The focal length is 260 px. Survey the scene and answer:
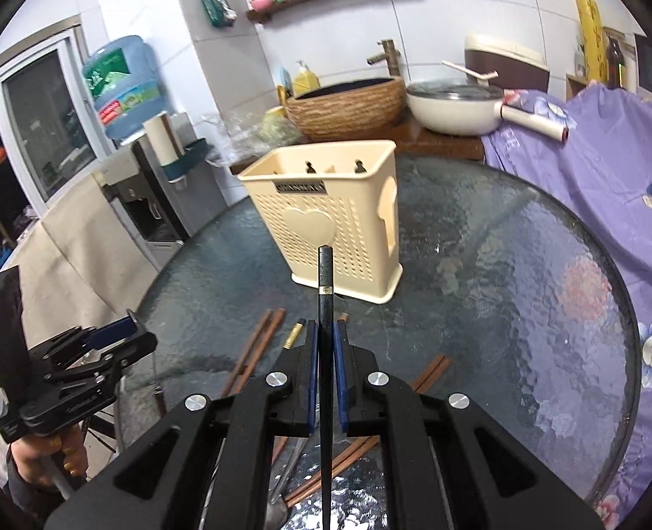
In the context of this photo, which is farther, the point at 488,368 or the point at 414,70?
the point at 414,70

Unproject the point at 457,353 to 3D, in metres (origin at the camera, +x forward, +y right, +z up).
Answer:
(0.218, 0.125, -0.084)

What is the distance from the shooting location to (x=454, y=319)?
24.5cm

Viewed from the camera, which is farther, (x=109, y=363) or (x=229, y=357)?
(x=229, y=357)

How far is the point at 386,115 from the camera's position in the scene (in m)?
0.641

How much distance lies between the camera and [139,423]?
0.741 ft

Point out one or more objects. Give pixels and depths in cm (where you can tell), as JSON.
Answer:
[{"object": "purple flowered cloth", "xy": [602, 163]}, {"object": "white pan", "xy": [452, 105], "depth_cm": 48.2}, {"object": "black chopstick", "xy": [325, 283], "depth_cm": 11.6}]

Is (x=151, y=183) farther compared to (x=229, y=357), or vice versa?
(x=151, y=183)

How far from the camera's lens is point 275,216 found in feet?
0.849

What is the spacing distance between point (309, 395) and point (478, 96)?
2.218 ft

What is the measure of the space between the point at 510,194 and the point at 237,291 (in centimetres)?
47.1

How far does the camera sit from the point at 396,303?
11.01 inches

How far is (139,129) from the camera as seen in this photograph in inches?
26.06

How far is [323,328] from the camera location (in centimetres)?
11.3

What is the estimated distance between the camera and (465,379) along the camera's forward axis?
0.197m

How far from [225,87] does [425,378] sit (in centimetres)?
100.9

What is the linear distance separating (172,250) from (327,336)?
1.014m

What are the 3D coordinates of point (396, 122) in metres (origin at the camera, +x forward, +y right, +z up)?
(0.709, 0.219, 0.439)
